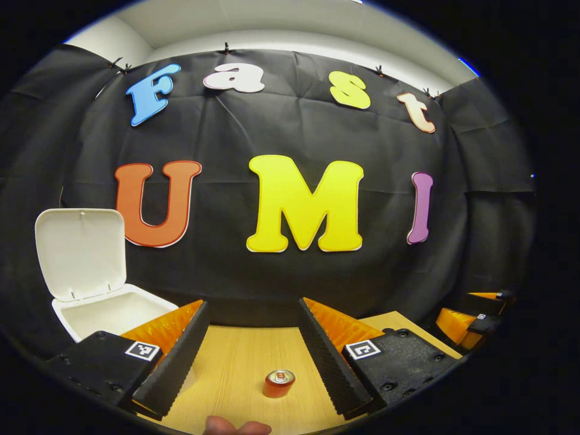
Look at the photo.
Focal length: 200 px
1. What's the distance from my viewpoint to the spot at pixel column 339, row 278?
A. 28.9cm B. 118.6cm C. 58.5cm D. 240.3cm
C
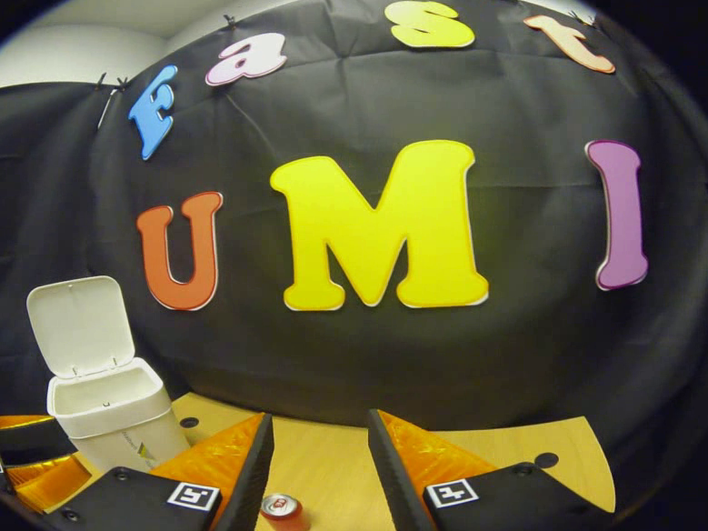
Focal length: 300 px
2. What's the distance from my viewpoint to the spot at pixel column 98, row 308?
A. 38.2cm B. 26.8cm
A
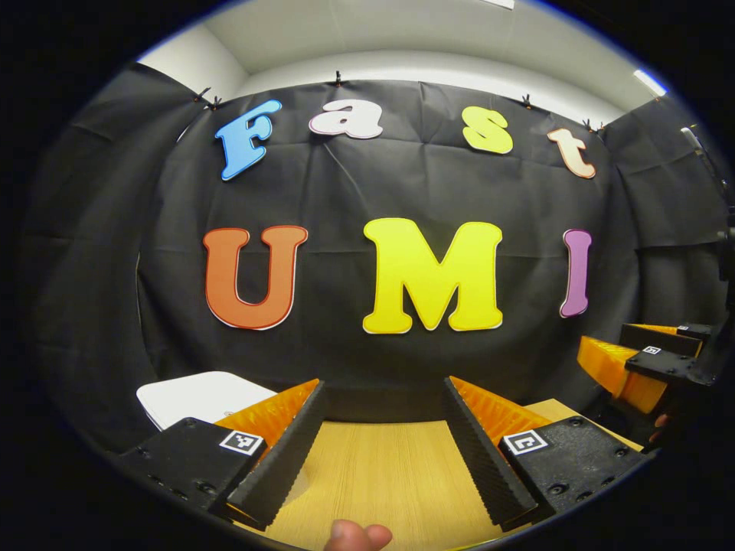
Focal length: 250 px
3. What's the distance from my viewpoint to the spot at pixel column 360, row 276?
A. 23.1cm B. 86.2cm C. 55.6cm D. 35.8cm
C
